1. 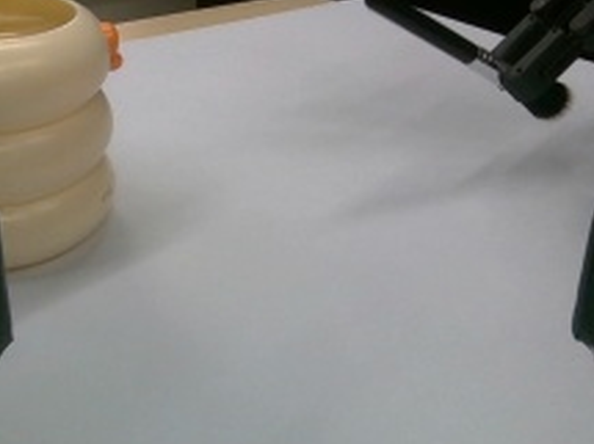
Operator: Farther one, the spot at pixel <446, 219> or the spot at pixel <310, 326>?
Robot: The spot at pixel <446, 219>
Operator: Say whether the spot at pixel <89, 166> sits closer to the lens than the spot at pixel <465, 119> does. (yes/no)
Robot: Yes
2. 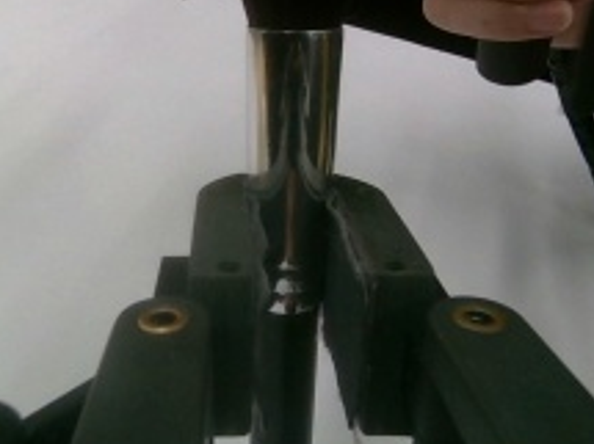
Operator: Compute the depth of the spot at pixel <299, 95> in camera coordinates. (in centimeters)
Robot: Roughly 8.0 cm
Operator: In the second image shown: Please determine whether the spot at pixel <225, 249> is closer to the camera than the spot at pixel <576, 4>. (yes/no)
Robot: Yes
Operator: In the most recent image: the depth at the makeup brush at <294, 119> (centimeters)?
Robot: Roughly 8.1 cm
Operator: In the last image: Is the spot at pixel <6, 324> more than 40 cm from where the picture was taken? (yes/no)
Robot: No
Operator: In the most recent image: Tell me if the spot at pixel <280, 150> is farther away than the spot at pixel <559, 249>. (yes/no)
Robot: No
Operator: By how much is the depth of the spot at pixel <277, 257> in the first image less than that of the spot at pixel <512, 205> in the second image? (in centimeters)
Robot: 6.7 cm
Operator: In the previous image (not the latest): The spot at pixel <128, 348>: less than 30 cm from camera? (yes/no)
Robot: Yes
